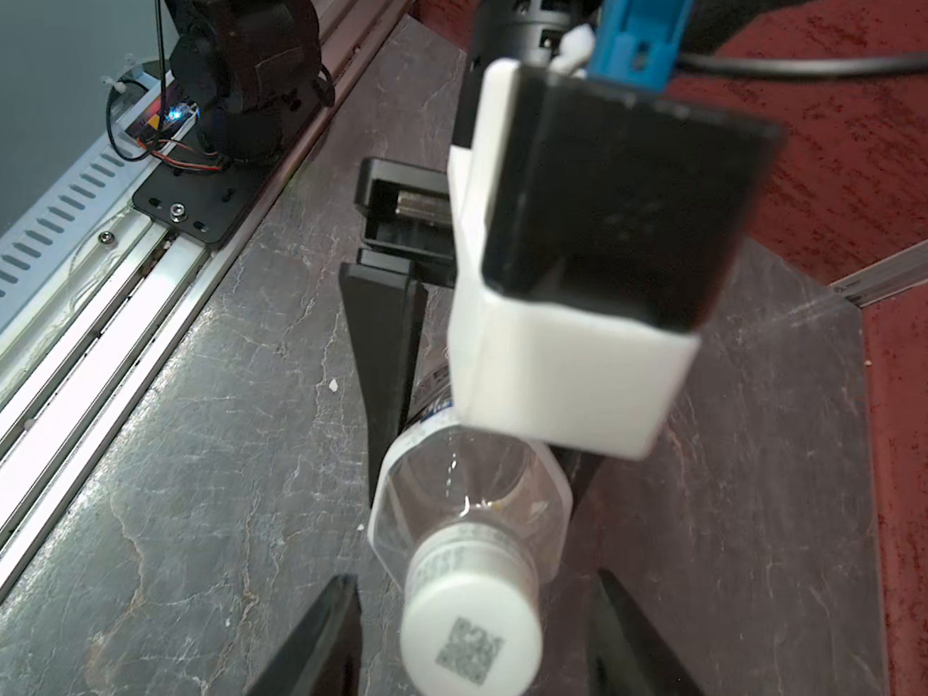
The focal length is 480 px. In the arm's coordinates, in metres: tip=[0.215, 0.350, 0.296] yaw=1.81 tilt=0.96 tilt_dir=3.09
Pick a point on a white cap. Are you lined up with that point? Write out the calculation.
White cap: pixel (470, 642)
Spot straight below the gripper: (471, 602)
Offset right in the image ≈ 0.000 m
Offset up in the image ≈ -0.006 m
Image right, in the arm's axes = (cos(yaw), sin(yaw)) = (cos(1.81), sin(1.81)) = (-0.237, 0.972)
Image up, in the arm's axes = (-sin(yaw), cos(yaw)) = (-0.972, -0.237)
Move = offset right * image right + offset up * image up = 0.000 * (-0.237, 0.972) + (-0.006) * (-0.972, -0.237) = (0.006, 0.001) m
Target = tip + move = (0.215, 0.350) + (0.006, 0.001) = (0.221, 0.351) m
Distance to move = sqrt(0.006^2 + 0.001^2) = 0.006 m
Lined up (within 0.02 m)? 0.006 < 0.02, so yes
